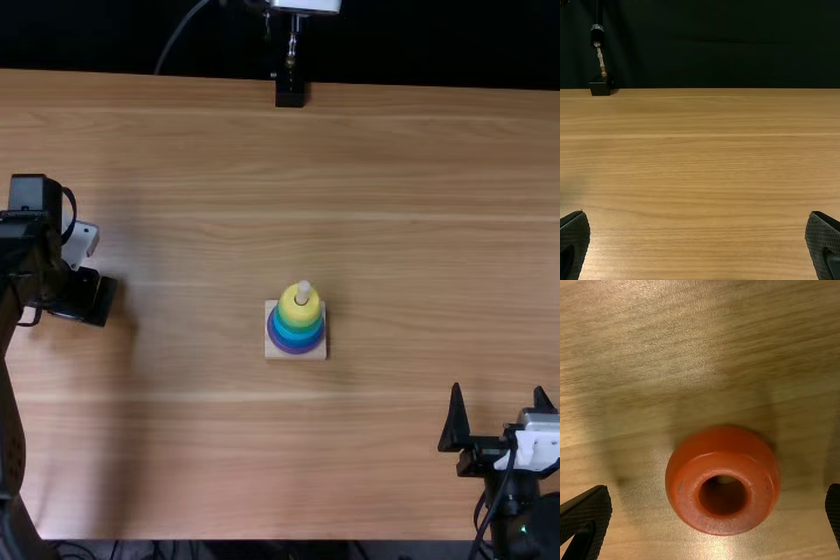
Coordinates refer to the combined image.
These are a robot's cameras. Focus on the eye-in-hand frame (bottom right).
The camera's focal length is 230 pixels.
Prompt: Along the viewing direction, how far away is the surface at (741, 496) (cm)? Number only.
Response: 8.6

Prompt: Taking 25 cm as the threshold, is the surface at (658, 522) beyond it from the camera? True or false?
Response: false

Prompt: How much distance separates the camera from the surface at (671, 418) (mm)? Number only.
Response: 91

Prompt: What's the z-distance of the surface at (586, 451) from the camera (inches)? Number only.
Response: 3.9

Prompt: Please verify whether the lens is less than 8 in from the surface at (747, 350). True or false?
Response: true

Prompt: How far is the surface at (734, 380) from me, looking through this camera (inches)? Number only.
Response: 3.3

